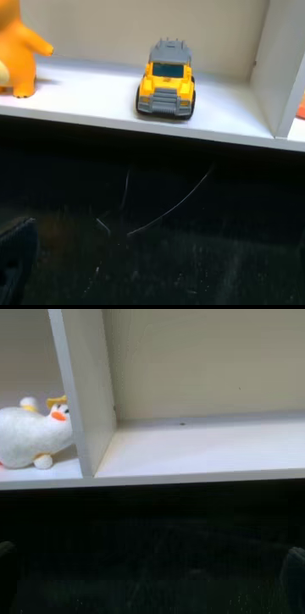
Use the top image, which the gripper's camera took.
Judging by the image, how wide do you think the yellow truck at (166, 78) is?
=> 5.5cm
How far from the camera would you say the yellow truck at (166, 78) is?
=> 28.2cm
